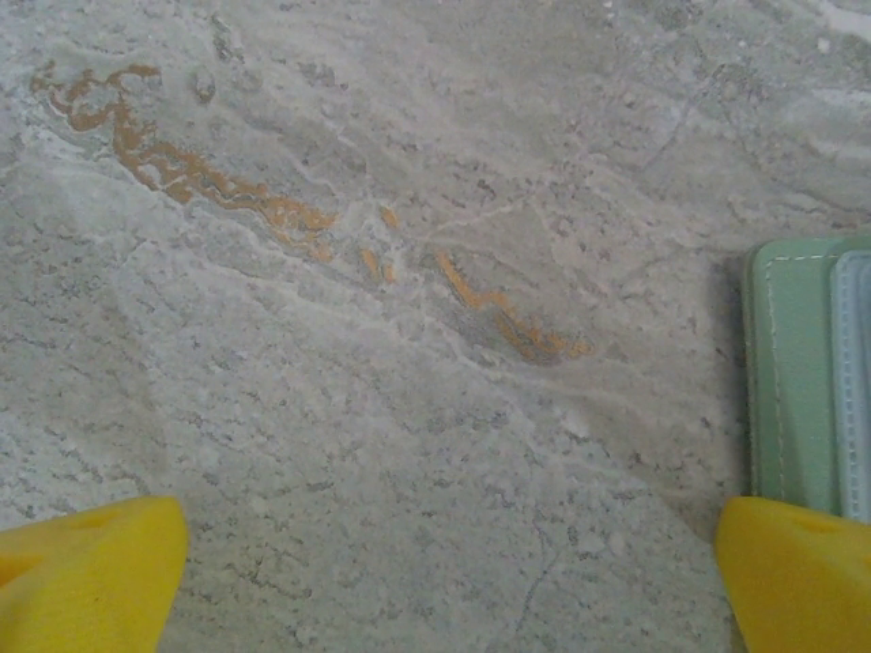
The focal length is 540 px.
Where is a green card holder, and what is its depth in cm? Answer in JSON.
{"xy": [787, 272], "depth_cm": 9.0}
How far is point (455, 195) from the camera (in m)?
0.103
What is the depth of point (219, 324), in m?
0.104
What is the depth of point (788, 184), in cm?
9.9
